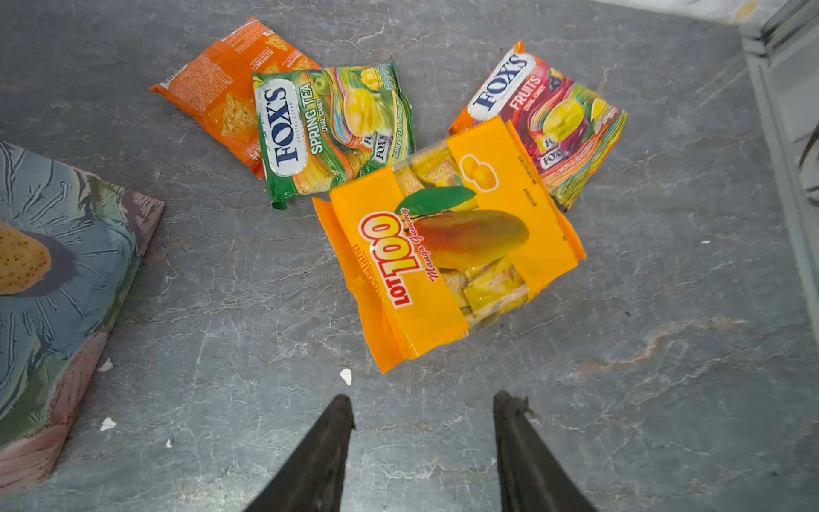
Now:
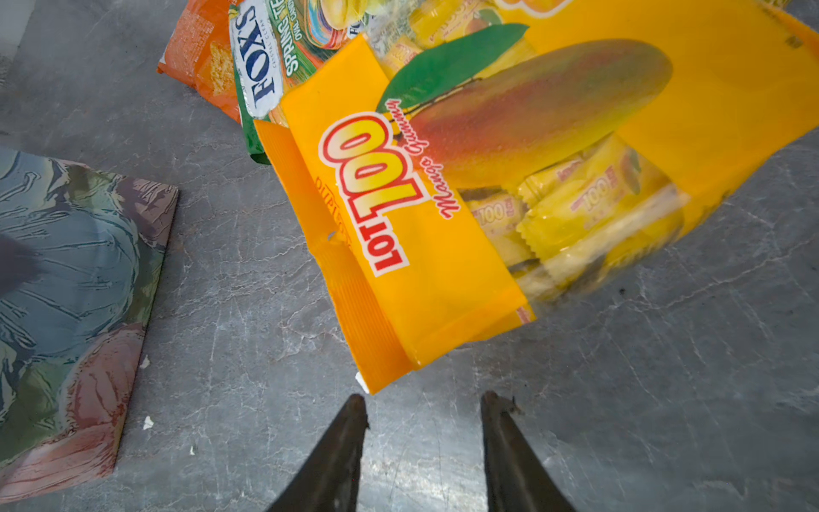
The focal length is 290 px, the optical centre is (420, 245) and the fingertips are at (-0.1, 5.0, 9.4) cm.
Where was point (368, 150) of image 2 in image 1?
[389, 235]
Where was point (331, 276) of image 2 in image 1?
[361, 305]
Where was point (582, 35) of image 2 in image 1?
[498, 206]
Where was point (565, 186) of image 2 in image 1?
[485, 274]
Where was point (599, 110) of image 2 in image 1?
[502, 243]
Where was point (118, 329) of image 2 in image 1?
[98, 330]
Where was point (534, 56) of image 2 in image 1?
[477, 209]
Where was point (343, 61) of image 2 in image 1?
[377, 178]
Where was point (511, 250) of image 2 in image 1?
[461, 301]
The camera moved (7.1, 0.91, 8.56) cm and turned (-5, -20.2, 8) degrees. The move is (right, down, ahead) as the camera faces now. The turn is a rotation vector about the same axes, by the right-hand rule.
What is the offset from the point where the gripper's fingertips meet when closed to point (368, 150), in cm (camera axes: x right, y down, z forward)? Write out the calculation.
In image 1: (389, 235)
Lens distortion: small
Without the rotation = (389, 235) rotated by (5, 20.2, -8) degrees = (490, 206)
Shift in x = 490 - 368 = 122 px
Pixels from centre = 490 - 420 = 70 px
Depth = (focal length * move right - pixels from centre * move ahead) / shift = (290 * 7.1 - 70 * 8.56) / 122 = (2059 - 599.2) / 122 = 1459.8 / 122 = 12.0 cm
Right of the camera ≈ -2.2 cm
Down from the camera ≈ -3.7 cm
Offset = (right, down, depth) - fingertips = (-2.2, -3.7, 12.0) - (-0.1, 5.0, 9.4) = (-2.1, -8.7, 2.6) cm
Between the fingers? no
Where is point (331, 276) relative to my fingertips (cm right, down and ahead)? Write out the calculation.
In image 1: (361, 305)
Lens distortion: small
Without the rotation = (361, 305) rotated by (5, 20.2, -8) degrees = (471, 279)
Shift in x = 471 - 331 = 140 px
Pixels from centre = 471 - 420 = 51 px
Depth = (focal length * move right - pixels from centre * move ahead) / shift = (290 * 7.1 - 51 * 8.56) / 140 = (2059 - 436.56) / 140 = 1622.44 / 140 = 11.6 cm
Right of the camera = (x - centre x) * depth / focal length = (331 - 420) * 11.6 / 290 = -3.6 cm
Down from the camera = (y - centre y) * depth / focal length = (276 - 245) * 11.6 / 290 = 1.2 cm
Offset = (right, down, depth) - fingertips = (-3.6, 1.2, 11.6) - (-0.1, 5.0, 9.4) = (-3.5, -3.8, 2.2) cm
Between the fingers? no
